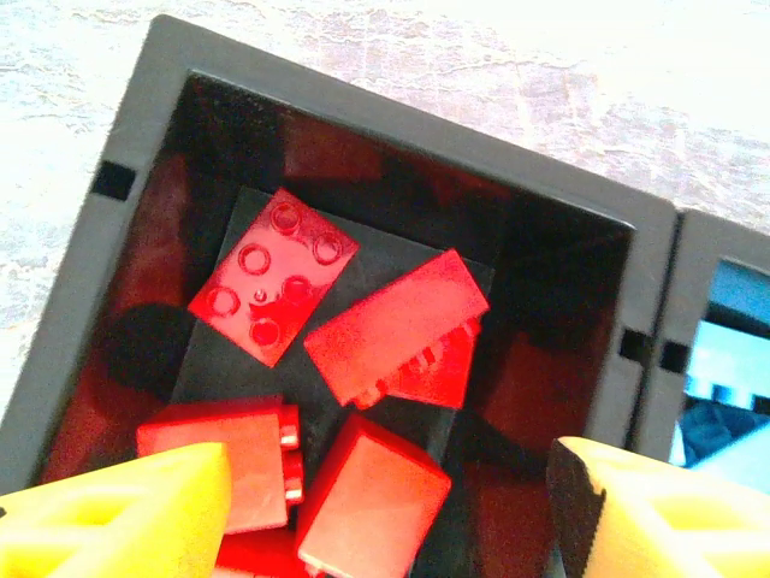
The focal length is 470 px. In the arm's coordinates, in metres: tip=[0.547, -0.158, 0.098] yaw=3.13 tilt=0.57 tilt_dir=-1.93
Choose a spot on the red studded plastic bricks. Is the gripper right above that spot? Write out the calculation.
Red studded plastic bricks: at (274, 279)
Going straight down, the gripper lands at: (350, 416)
Error right in the image ≈ -0.023 m
Error up in the image ≈ 0.043 m
Image right, in the arm's axes = (cos(yaw), sin(yaw)) = (cos(3.13), sin(3.13)) = (-1.000, 0.012)
Image up, in the arm's axes = (-sin(yaw), cos(yaw)) = (-0.012, -1.000)
Move = error right × image right + error up × image up = -0.023 × (-1.000, 0.012) + 0.043 × (-0.012, -1.000) = (0.022, -0.043) m
Target = tip + move = (0.547, -0.158) + (0.022, -0.043) = (0.569, -0.201) m
Distance to move = √(0.022² + (-0.043)²) = 0.048 m
Lined up (within 0.02 m)? 0.048 ≥ 0.02, so no
